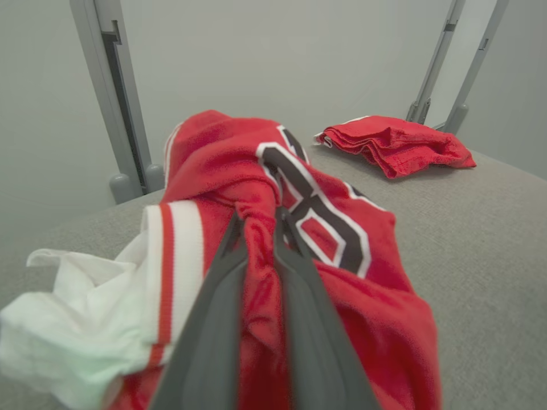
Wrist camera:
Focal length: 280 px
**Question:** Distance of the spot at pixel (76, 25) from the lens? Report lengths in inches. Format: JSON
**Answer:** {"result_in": 14.9}

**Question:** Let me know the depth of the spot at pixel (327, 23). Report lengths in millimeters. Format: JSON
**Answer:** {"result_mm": 645}

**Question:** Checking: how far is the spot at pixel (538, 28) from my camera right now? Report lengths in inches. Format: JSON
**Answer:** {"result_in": 29.9}

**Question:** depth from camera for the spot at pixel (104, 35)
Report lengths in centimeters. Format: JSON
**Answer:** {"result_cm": 41.2}

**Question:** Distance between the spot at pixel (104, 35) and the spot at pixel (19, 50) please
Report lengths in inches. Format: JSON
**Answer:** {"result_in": 4.6}

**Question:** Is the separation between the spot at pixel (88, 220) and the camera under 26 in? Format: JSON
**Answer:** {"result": true}

